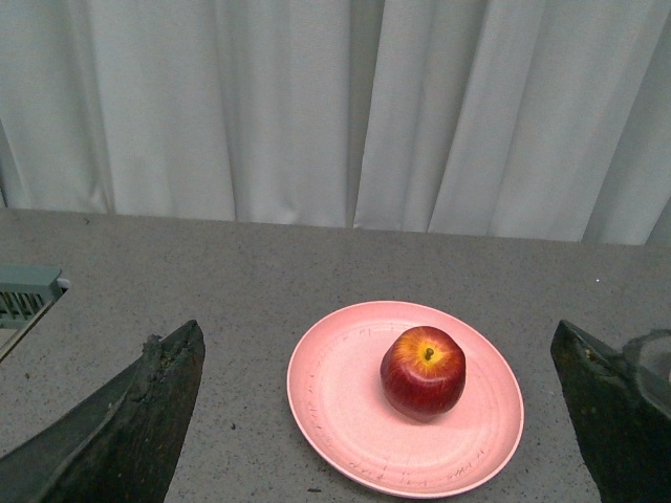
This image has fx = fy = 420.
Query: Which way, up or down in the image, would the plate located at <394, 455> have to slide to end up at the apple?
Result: Up
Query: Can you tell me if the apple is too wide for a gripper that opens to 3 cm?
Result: Yes
